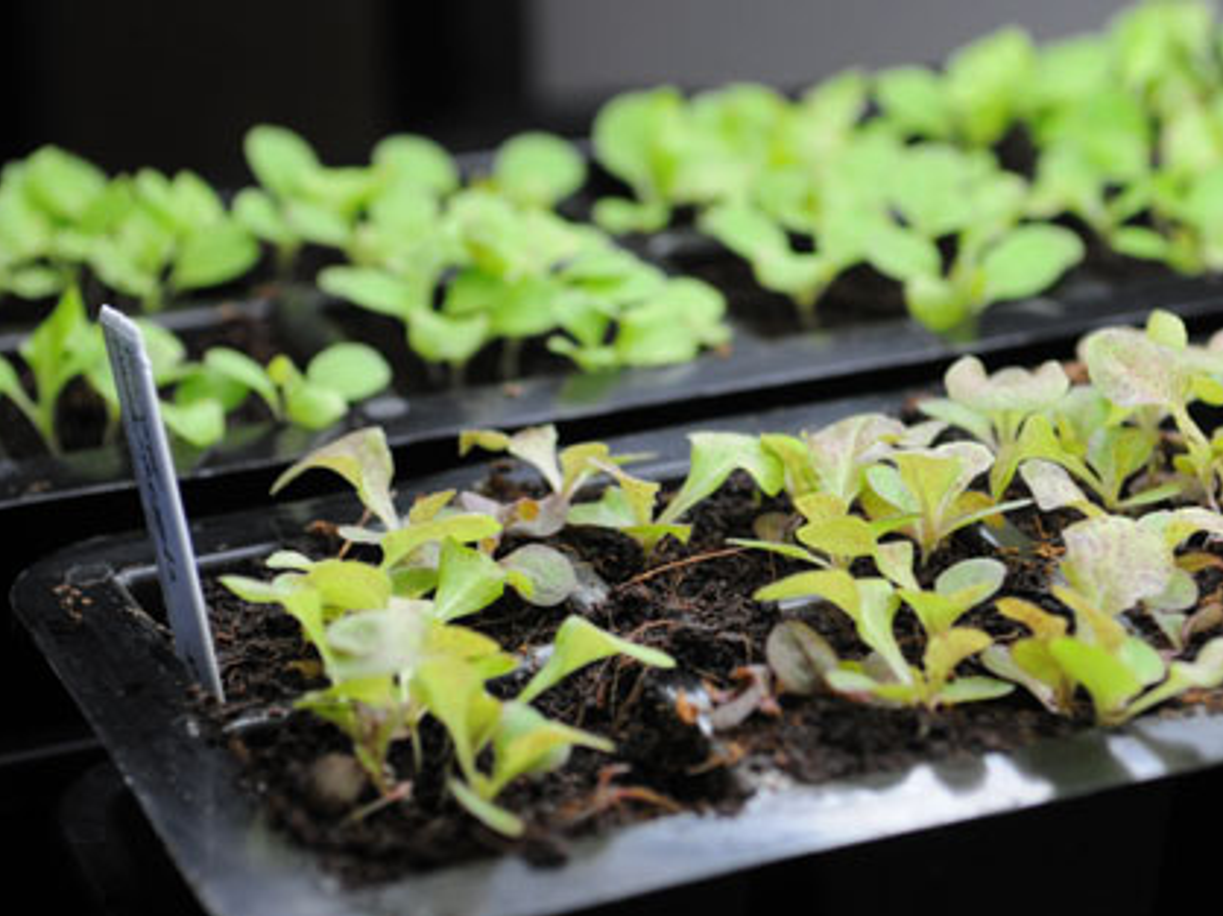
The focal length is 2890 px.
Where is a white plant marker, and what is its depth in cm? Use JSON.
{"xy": [162, 498], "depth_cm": 61.1}
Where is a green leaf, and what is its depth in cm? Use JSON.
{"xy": [583, 654], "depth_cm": 59.8}
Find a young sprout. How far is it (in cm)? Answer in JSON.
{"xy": [879, 636], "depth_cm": 61.6}
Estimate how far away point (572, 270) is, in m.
0.83
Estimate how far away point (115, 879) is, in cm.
66.0
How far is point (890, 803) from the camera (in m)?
0.58
